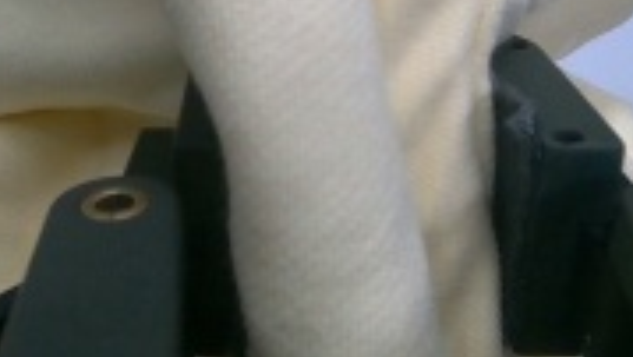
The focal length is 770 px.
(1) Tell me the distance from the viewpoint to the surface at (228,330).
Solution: About 84 millimeters.
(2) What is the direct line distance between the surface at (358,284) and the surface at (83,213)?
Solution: About 29 millimeters.
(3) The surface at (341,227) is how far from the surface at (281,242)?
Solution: About 6 millimeters.
